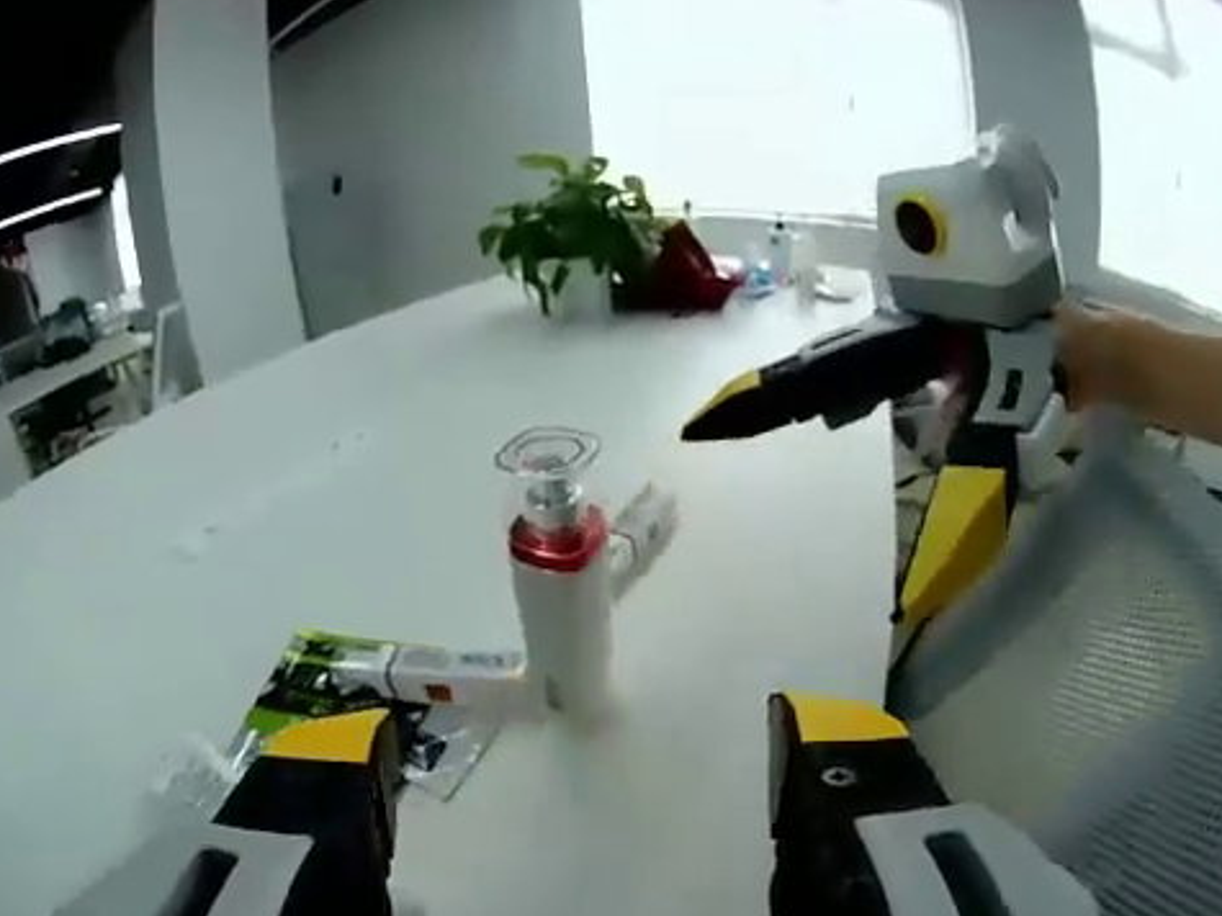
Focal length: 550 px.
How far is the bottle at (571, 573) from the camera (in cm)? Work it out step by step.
Actual size: about 4.4 cm
Edge pixels: (512, 581), (609, 569)
Size in pixels = sqrt((609 - 512)^2 + (581 - 569)^2) = 98 px
Distance = focal length * actual size / size in pixels = 550 * 4.4 / 98 = 24.7 cm
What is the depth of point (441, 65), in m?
2.401
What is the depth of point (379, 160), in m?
2.812
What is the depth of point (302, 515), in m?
0.501
